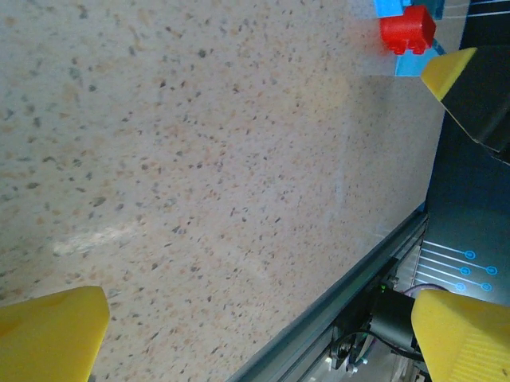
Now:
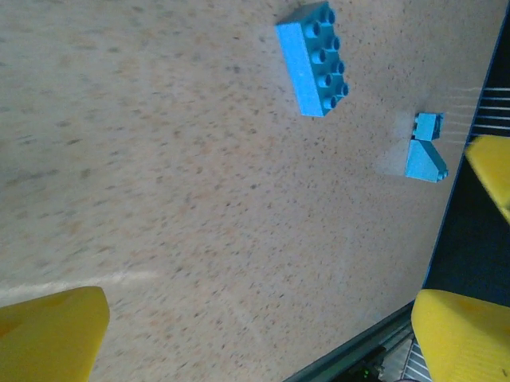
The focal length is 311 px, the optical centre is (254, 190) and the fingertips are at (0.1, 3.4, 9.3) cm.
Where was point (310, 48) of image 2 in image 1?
out of view
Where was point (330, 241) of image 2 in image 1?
[329, 141]
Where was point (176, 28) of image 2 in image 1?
out of view
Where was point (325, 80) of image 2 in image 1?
out of view
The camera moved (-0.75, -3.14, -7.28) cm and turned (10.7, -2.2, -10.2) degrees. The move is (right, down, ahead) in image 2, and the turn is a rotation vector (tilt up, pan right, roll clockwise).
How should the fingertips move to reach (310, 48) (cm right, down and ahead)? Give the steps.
In image 1: out of view, so can't triangulate
Depth ≈ 18.5 cm
Right of the camera = (x - centre x) × depth / focal length = (310 - 254) × 18.5 / 311 = 3.3 cm
Down from the camera = (y - centre y) × depth / focal length = (48 - 190) × 18.5 / 311 = -8.4 cm
Offset = (right, down, depth) - fingertips = (3.3, -8.4, 18.5) - (0.1, 3.4, 9.3) = (3.2, -11.8, 9.2) cm
Would closing now pinch that exact spot? no
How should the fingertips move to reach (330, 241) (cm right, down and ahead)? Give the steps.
In image 1: (329, 141)
Lens distortion: small
Without the rotation = (329, 141) rotated by (-10.7, 2.2, 10.2) degrees = (343, 214)
Shift in y = 214 - 241 = -27 px
Pixels from centre = 214 - 190 = 24 px
Depth = (focal length × move down - pixels from centre × move ahead) / shift = (311 × (-3.14) - 24 × (-7.28)) / (-27) = (-976.54 - (-174.72)) / (-27) = -801.82 / (-27) = 29.7 cm
Right of the camera = (x - centre x) × depth / focal length = (330 - 254) × 29.7 / 311 = 7.3 cm
Down from the camera = (y - centre y) × depth / focal length = (241 - 190) × 29.7 / 311 = 4.9 cm
Offset = (right, down, depth) - fingertips = (7.3, 4.9, 29.7) - (0.1, 3.4, 9.3) = (7.2, 1.5, 20.4) cm
Would closing now pinch that exact spot? no
